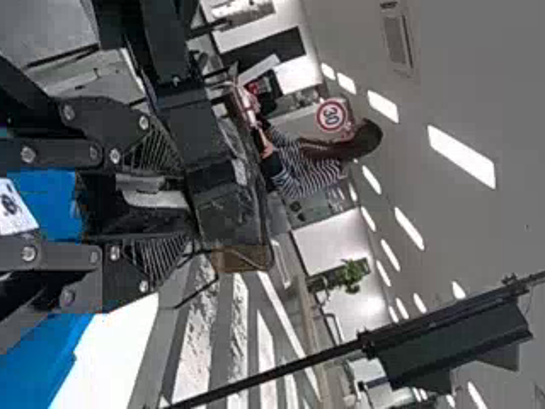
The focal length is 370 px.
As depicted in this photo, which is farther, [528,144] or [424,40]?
[424,40]

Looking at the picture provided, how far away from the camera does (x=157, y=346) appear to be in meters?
2.183

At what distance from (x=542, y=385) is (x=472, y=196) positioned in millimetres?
2011

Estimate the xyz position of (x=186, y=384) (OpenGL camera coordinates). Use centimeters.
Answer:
(-52.9, -111.9, -235.0)

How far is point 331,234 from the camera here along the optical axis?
883.9 cm

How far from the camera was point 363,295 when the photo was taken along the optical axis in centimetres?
862.0

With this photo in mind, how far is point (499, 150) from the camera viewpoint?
2978mm

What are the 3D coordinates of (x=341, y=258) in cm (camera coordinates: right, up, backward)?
(165.9, -128.1, -873.4)

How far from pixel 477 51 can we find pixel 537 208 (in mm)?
1350

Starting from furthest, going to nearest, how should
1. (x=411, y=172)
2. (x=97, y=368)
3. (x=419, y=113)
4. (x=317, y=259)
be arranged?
1. (x=317, y=259)
2. (x=411, y=172)
3. (x=419, y=113)
4. (x=97, y=368)

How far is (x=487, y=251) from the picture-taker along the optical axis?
3.786 meters

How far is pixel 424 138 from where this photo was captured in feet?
15.114

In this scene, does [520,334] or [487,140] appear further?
[487,140]

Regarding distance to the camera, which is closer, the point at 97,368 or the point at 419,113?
the point at 97,368

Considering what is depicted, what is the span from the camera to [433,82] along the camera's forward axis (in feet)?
12.567

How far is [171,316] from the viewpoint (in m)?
2.490

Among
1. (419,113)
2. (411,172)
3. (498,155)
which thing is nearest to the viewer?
(498,155)

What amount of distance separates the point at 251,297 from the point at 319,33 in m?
6.516

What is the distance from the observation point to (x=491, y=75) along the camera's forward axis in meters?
2.763

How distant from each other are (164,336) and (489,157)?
9.891ft

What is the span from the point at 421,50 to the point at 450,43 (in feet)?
2.184

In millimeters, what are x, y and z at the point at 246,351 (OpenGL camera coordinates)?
(-251, -1450, -3670)

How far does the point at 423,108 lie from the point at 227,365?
3549mm
